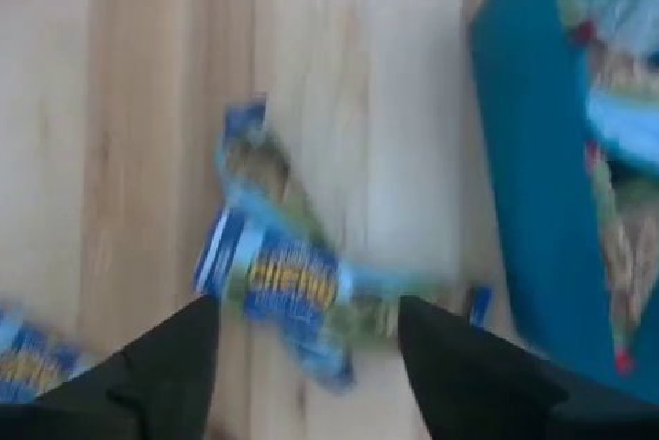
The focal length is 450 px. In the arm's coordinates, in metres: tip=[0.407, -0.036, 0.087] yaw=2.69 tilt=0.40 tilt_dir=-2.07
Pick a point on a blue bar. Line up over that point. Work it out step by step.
Blue bar: pixel (287, 277)
Going straight down, the gripper lands at: (292, 292)
Offset right in the image ≈ -0.003 m
Offset up in the image ≈ 0.005 m
Image right, in the arm's axes = (cos(yaw), sin(yaw)) = (cos(2.69), sin(2.69)) = (-0.900, 0.436)
Image up, in the arm's axes = (-sin(yaw), cos(yaw)) = (-0.436, -0.900)
Move = offset right × image right + offset up × image up = -0.003 × (-0.900, 0.436) + 0.005 × (-0.436, -0.900) = (0.001, -0.006) m
Target = tip + move = (0.407, -0.036) + (0.001, -0.006) = (0.408, -0.042) m
Length of the move = √(0.001² + (-0.006)²) = 0.006 m
Lined up before the move (within 0.02 m)? 0.006 < 0.02, so yes
